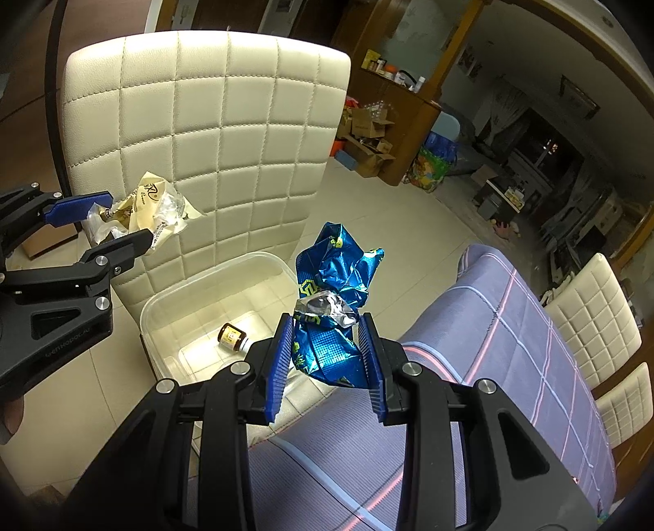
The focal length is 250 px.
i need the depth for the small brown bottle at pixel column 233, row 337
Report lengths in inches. 17 inches
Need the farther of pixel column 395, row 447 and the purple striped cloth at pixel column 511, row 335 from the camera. The purple striped cloth at pixel column 511, row 335
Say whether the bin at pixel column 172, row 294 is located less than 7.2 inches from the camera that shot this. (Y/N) N
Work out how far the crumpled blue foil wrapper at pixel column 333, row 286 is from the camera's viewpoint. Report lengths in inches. 4 inches
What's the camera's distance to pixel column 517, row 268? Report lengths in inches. 88 inches
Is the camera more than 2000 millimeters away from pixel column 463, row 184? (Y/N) Y
